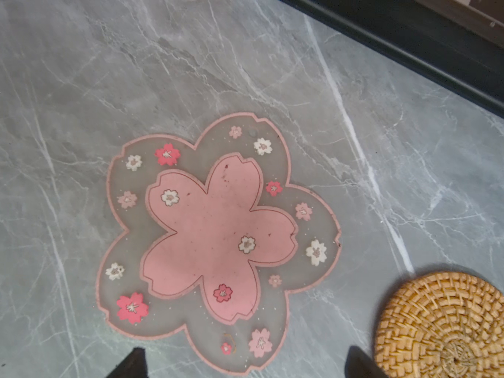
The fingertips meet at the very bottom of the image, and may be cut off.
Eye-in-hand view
Operator: How do I reposition the tool tip sideways and up or down so it's aimed at the pink flower coaster near (x=219, y=243)?
Robot: 0.016m left, 0.003m up
Operator: Would moving the gripper 0.027m in its pointing direction leave it still before the rattan coaster near (x=456, y=356)?
Options: No | Yes
Robot: Yes
Operator: How far does the rattan coaster near (x=456, y=356) sit to either side of the jaws?
Options: 0.133m right | 0.133m left
Robot: 0.133m right
Operator: Along the approach direction, how far must the gripper still advance to reach the pink flower coaster near (x=219, y=243)?
Options: 0.075m | 0.144m
Robot: 0.075m
